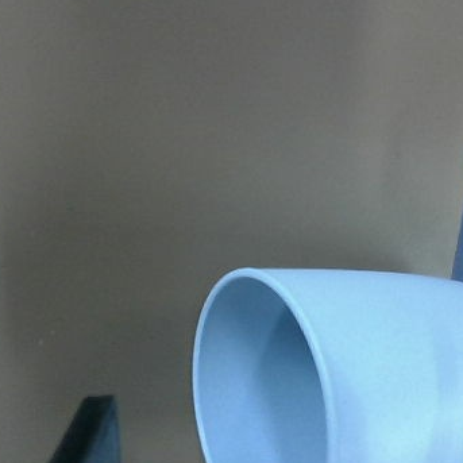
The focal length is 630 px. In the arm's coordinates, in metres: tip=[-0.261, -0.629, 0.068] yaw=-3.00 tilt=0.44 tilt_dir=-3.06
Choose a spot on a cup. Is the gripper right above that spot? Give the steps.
Cup: at (339, 379)
Going straight down, the gripper lands at: (214, 345)
Error right in the image ≈ 0.010 m
Error up in the image ≈ 0.011 m (measured in the arm's xy plane; from this camera angle, the point appears below the landing spot)
Image right, in the arm's axes = (cos(yaw), sin(yaw)) = (cos(-3.00), sin(-3.00)) = (-0.990, -0.141)
Image up, in the arm's axes = (-sin(yaw), cos(yaw)) = (0.141, -0.990)
Move = error right × image right + error up × image up = 0.010 × (-0.990, -0.141) + 0.011 × (0.141, -0.990) = (-0.008, -0.012) m
New position = tip + move = (-0.261, -0.629) + (-0.008, -0.012) = (-0.269, -0.641) m
Length of the move = √((-0.008)² + (-0.012)²) = 0.014 m
Lined up (within 0.02 m)? 0.014 < 0.02, so yes
